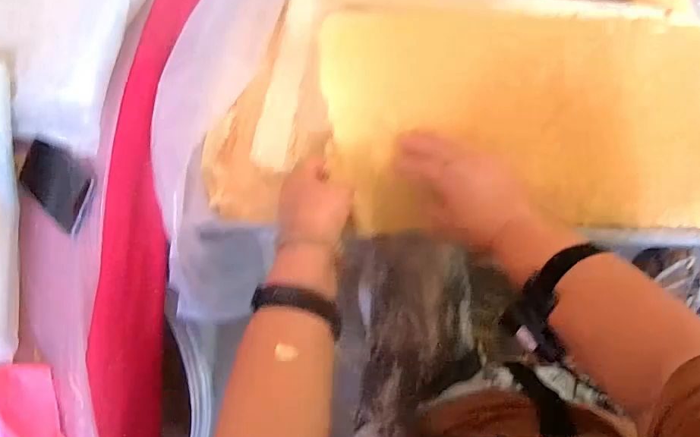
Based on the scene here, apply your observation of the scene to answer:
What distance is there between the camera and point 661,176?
45.4cm

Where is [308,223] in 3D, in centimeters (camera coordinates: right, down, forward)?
(-3.8, 0.4, 42.3)

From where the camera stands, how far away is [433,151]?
462mm

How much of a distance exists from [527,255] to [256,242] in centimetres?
32.3

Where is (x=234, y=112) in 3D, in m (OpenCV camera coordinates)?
(-0.150, -0.136, 0.579)

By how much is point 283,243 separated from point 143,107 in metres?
0.254

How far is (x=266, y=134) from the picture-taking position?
556 millimetres

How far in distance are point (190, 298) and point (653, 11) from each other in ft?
2.250

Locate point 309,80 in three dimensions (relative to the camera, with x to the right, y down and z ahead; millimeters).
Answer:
(-53, -169, 555)

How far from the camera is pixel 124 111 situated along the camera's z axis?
496 millimetres

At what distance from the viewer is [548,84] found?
0.491 metres

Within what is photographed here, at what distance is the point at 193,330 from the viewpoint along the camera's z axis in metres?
0.685

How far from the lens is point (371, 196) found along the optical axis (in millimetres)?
521

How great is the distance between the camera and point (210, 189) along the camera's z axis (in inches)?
22.52

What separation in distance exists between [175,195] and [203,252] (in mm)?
114

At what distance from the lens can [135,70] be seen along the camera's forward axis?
509mm
